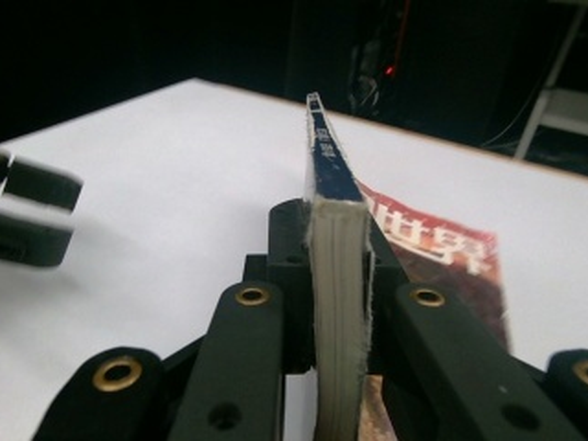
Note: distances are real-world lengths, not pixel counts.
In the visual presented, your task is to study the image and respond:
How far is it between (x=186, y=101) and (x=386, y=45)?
60.53 inches

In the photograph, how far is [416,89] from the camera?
70.87 inches

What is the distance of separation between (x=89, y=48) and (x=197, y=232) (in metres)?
1.104

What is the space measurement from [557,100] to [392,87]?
0.663 metres

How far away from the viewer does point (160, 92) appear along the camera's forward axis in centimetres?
56.5

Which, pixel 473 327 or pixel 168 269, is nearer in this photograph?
pixel 473 327

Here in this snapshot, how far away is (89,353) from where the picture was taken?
0.709ft

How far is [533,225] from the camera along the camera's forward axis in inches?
13.04

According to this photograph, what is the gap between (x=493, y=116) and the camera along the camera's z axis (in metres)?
1.550

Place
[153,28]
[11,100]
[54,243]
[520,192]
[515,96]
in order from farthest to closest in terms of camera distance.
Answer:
1. [515,96]
2. [153,28]
3. [11,100]
4. [520,192]
5. [54,243]

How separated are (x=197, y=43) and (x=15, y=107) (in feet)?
2.109

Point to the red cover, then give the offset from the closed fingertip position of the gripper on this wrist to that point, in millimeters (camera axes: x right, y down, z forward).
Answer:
(447, 267), offset (100, 26, 166)

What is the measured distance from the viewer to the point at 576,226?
332mm

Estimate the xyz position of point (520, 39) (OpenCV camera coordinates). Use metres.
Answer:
(0.798, -0.638, 1.414)

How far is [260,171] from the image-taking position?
387mm

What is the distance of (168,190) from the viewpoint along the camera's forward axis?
355 mm

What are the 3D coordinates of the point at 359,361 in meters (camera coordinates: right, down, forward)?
(0.011, 0.023, 0.067)

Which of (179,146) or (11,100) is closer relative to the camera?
(179,146)
